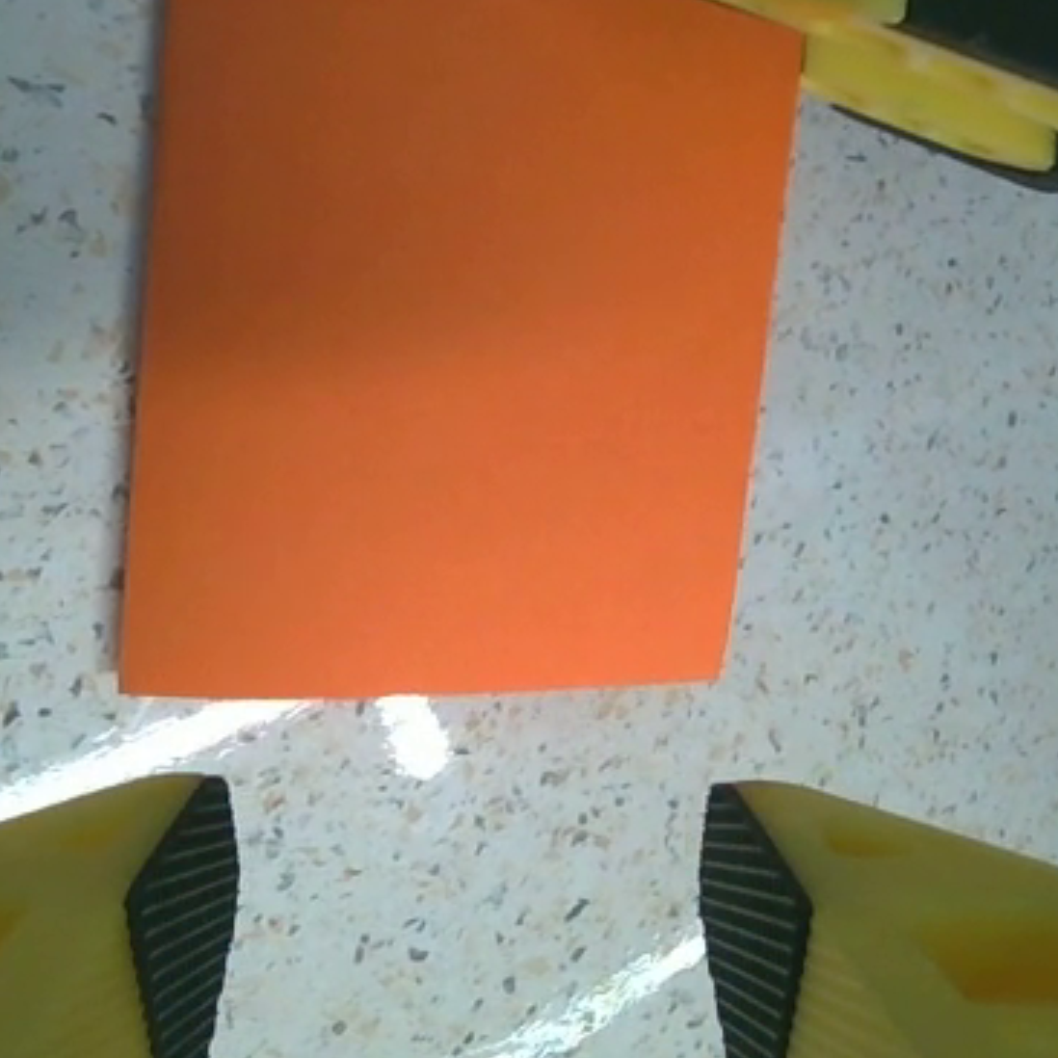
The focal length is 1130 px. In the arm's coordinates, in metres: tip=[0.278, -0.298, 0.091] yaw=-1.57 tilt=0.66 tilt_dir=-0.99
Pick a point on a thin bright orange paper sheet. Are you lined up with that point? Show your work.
Thin bright orange paper sheet: pixel (469, 171)
Going straight down, the gripper lands at: (170, 602)
Error right in the picture ≈ 0.042 m
Error up in the picture ≈ 0.061 m
Picture right, in the arm's axes = (cos(yaw), sin(yaw)) = (cos(-1.57), sin(-1.57)) = (0.001, -1.000)
Picture up, in the arm's axes = (-sin(yaw), cos(yaw)) = (1.000, 0.001)
Move = error right × picture right + error up × picture up = 0.042 × (0.001, -1.000) + 0.061 × (1.000, 0.001) = (0.061, -0.042) m
Target = tip + move = (0.278, -0.298) + (0.061, -0.042) = (0.339, -0.340) m
Length of the move = √(0.061² + (-0.042)²) = 0.074 m
Lined up (within 0.02 m)? 0.074 ≥ 0.02, so no
